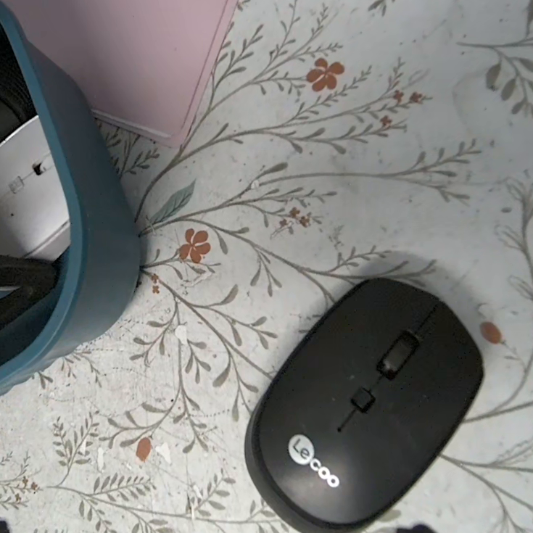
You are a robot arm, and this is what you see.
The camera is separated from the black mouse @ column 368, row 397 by 17 cm.
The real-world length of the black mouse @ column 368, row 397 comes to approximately 9 cm.
